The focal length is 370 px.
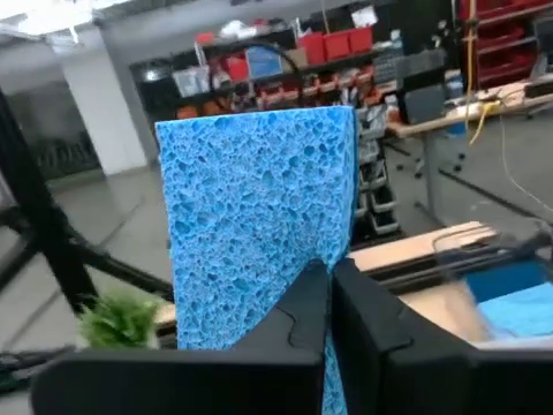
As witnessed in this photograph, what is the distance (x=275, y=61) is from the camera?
199.5 cm

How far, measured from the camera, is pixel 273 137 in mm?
103

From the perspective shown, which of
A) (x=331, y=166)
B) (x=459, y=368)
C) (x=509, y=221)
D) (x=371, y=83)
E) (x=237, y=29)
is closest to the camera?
(x=459, y=368)

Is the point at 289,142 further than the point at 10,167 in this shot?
No

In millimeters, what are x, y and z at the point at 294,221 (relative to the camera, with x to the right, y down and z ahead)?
(5, 4, 104)

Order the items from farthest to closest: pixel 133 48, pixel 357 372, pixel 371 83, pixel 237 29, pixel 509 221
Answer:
pixel 133 48 > pixel 237 29 > pixel 509 221 > pixel 371 83 > pixel 357 372

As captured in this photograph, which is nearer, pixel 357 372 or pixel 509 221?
pixel 357 372

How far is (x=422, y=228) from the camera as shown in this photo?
8.166ft

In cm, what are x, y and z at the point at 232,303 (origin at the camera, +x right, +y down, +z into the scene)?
(-1.3, 2.9, 11.3)

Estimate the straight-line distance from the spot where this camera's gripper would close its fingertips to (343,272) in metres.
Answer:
0.016

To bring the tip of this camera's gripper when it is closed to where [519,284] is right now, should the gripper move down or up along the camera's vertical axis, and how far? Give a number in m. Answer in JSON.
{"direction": "down", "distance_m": 0.094}

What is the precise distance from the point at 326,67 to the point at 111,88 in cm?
380.3

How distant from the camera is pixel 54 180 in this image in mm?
5045

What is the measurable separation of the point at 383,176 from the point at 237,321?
2.253m

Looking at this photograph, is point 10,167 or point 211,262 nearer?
point 211,262

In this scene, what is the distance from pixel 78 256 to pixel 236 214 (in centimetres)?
53.8

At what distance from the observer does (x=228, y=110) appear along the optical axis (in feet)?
7.565

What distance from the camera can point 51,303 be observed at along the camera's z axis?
2.776m

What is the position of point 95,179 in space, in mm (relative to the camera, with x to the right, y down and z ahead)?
(-2480, -386, 5136)

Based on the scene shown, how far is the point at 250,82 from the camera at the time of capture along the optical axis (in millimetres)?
2079

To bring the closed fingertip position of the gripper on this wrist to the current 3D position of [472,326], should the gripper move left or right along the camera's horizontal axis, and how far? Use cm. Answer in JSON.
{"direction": "right", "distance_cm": 26.7}

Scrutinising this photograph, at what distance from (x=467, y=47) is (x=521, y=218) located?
2790mm

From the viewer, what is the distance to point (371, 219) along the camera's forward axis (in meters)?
2.324

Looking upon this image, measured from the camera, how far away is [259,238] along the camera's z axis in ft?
0.356

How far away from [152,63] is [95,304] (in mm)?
4893

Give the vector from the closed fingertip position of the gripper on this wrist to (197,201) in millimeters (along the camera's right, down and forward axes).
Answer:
(-38, -21, 5)

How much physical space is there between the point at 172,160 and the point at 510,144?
4339 millimetres
